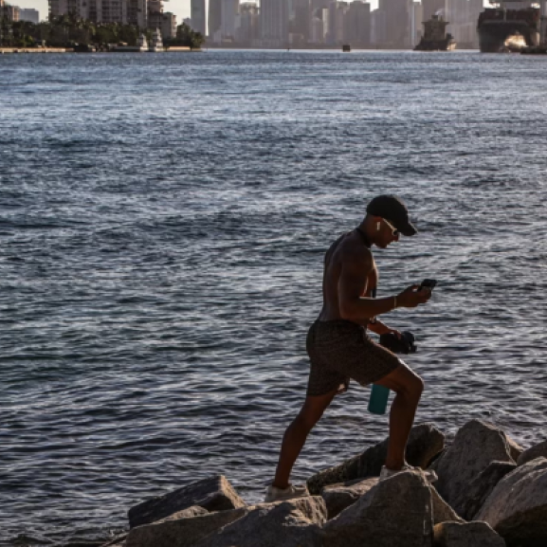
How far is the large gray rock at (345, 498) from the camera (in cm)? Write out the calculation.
Edges: (327, 513), (378, 477)
True span ~ 38.3 cm
Span in the image = sqrt((378 - 327)**2 + (513 - 477)**2) = 62 px
Focal length ~ 1190 px
Depth = focal length * true span / span in the image = 1190 * 38.3 / 62 = 735.1 cm
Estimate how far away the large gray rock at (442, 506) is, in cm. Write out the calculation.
Edges: (429, 485), (462, 522)
True span ~ 28.7 cm
Span in the image = sqrt((462 - 429)**2 + (522 - 485)**2) = 50 px
Depth = focal length * true span / span in the image = 1190 * 28.7 / 50 = 683.1 cm
